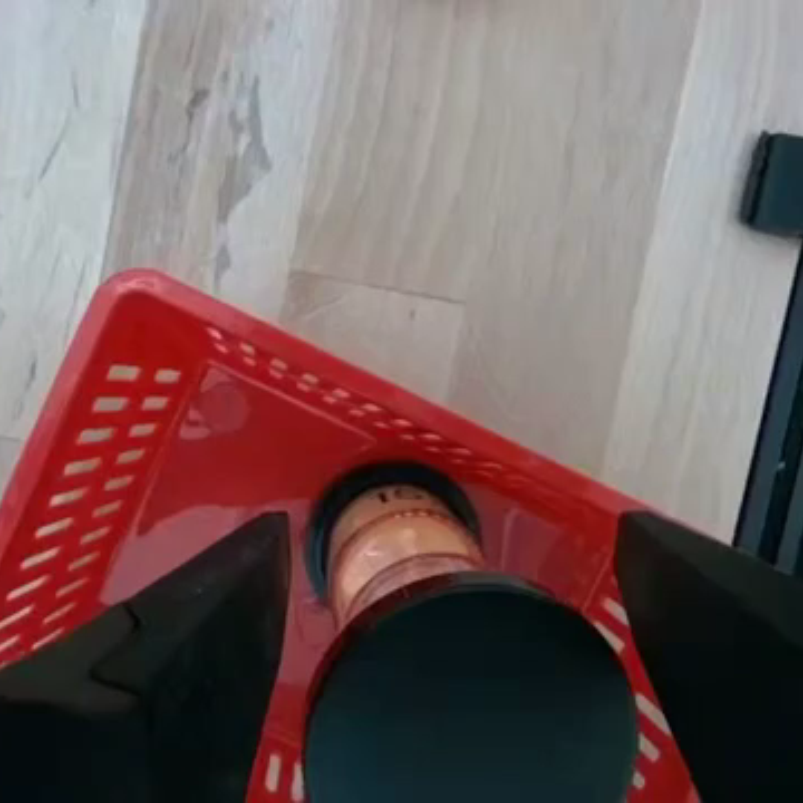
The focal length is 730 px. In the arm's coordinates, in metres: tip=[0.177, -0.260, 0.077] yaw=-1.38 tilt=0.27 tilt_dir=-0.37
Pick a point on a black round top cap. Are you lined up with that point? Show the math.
Black round top cap: pixel (469, 697)
Where the gripper would land: (449, 534)
Offset right in the image: about -0.006 m (measured in the arm's xy plane; from this camera angle, the point appears right of the landing spot)
Offset up in the image: about -0.008 m
Image right, in the arm's axes = (cos(yaw), sin(yaw)) = (cos(-1.38), sin(-1.38)) = (0.190, -0.982)
Image up, in the arm's axes = (-sin(yaw), cos(yaw)) = (0.982, 0.190)
Move = offset right * image right + offset up * image up = -0.006 * (0.190, -0.982) + (-0.008) * (0.982, 0.190) = (-0.009, 0.004) m
Goal = tip + move = (0.177, -0.260) + (-0.009, 0.004) = (0.168, -0.256) m
Distance to move = sqrt((-0.009)^2 + 0.004^2) = 0.010 m
Lined up (within 0.02 m)? 0.010 < 0.02, so yes
